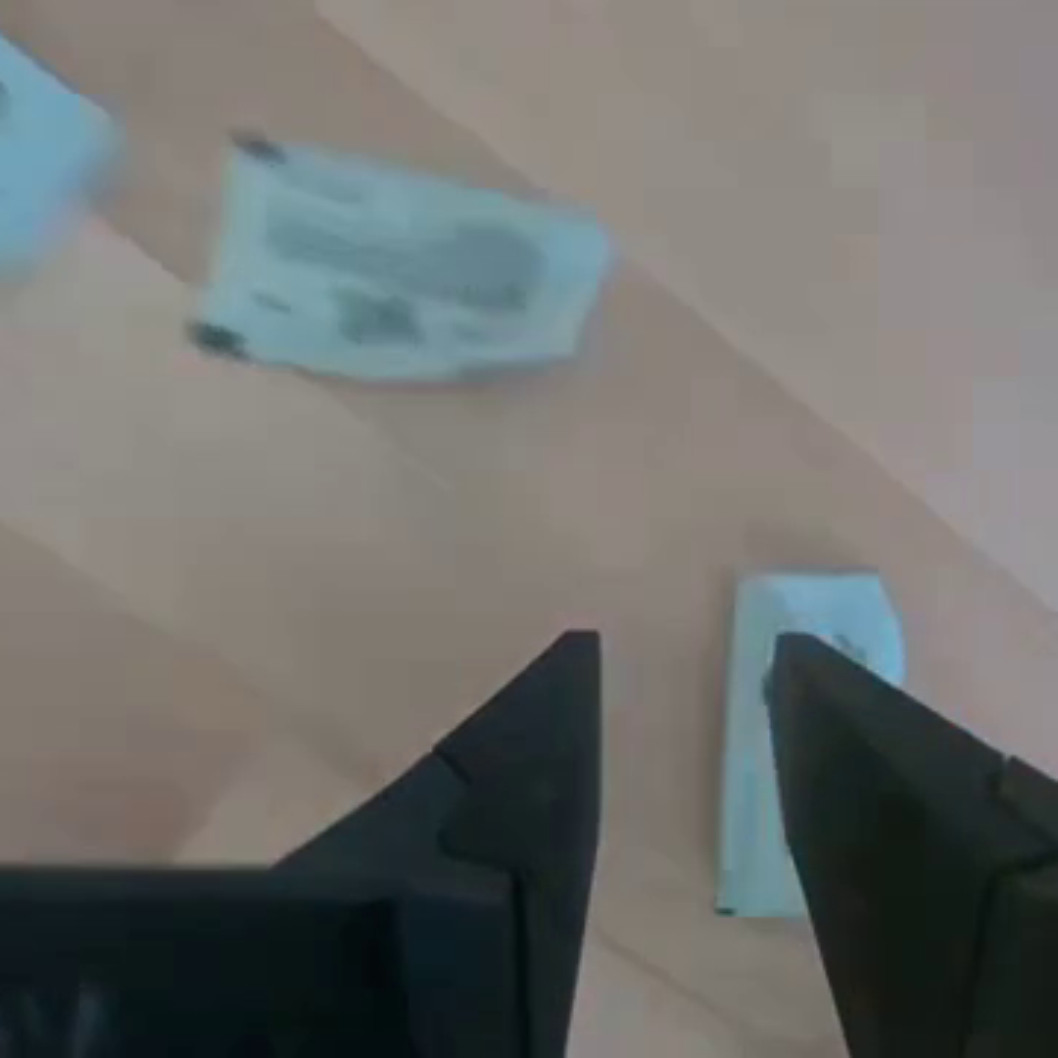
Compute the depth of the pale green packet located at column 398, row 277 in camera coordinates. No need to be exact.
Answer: 14 cm
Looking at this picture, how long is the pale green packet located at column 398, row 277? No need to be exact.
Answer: 5 cm
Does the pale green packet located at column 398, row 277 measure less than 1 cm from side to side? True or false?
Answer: False
